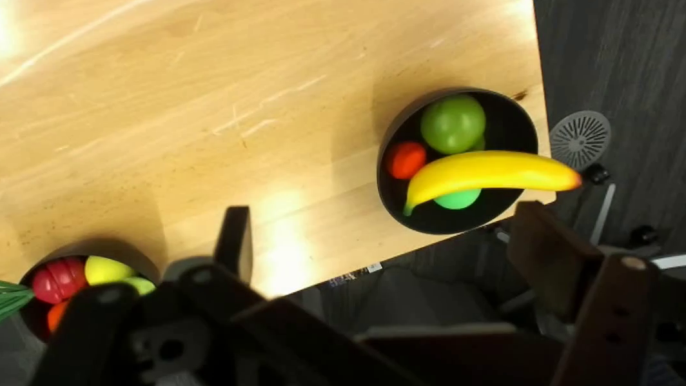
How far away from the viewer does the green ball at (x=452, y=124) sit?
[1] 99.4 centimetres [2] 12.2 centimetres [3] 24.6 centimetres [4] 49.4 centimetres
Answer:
[4] 49.4 centimetres
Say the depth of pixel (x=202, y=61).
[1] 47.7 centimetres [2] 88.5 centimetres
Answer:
[1] 47.7 centimetres
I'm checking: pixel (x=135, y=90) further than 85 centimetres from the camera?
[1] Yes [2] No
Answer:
[2] No
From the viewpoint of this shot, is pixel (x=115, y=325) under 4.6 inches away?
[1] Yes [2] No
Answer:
[1] Yes
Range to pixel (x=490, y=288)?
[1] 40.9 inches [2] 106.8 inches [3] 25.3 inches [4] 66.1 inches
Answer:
[4] 66.1 inches
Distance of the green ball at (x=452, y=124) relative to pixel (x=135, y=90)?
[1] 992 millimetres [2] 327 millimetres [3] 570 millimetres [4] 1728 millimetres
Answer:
[2] 327 millimetres
